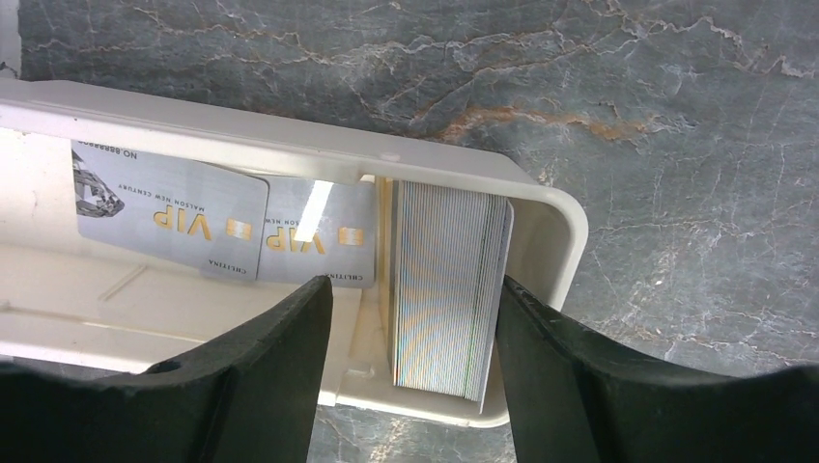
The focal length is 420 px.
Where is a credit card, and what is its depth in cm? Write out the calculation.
Location: (172, 207)
Opposite edges: (76, 195), (261, 229)
Span in pixels = sqrt((261 - 76)^2 + (229 - 195)^2) = 188 px
Physical span: about 8.3 cm
Distance from the camera = focal length * physical span / span in pixels = 420 * 8.3 / 188 = 18.5 cm
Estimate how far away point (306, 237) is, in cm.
18.2
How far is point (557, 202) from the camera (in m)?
0.118
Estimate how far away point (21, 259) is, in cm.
18.2
